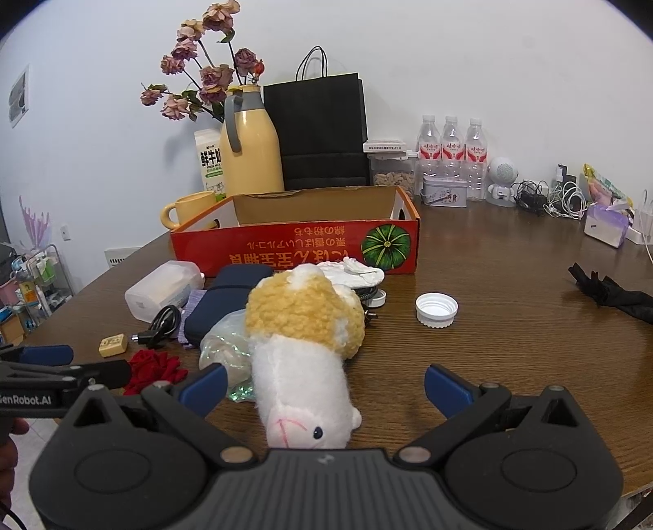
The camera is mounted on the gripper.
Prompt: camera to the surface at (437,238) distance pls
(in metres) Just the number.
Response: 0.477

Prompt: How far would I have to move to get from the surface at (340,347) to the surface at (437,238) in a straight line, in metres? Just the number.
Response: 0.378

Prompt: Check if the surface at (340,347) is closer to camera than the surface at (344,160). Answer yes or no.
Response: yes

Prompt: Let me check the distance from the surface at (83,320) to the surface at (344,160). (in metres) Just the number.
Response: 0.633

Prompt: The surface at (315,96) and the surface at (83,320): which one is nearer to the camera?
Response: surface at (83,320)

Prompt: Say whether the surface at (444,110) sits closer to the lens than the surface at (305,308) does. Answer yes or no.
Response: no

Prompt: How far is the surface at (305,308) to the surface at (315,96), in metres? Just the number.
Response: 0.664

